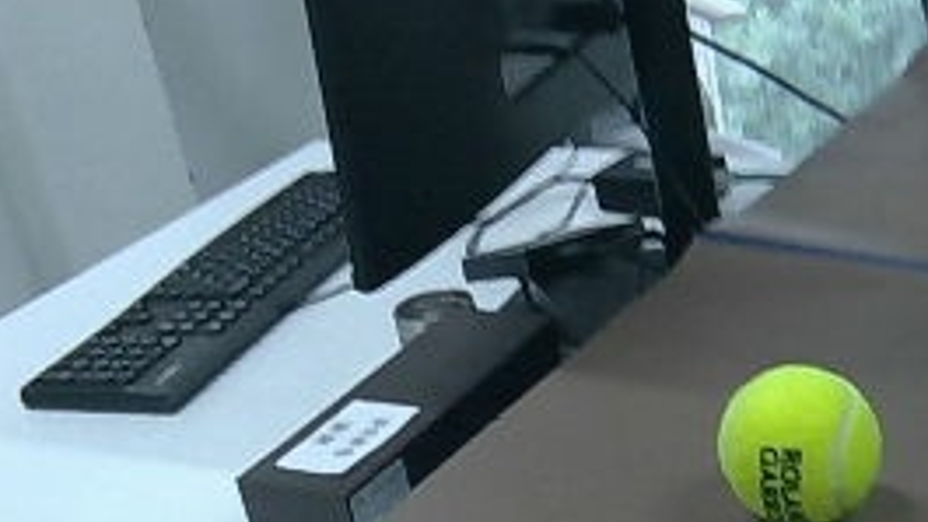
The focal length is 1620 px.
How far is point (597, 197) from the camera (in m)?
1.171
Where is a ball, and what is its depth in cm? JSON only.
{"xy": [796, 436], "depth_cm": 75.0}
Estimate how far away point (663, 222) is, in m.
1.124
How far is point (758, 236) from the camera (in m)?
1.103
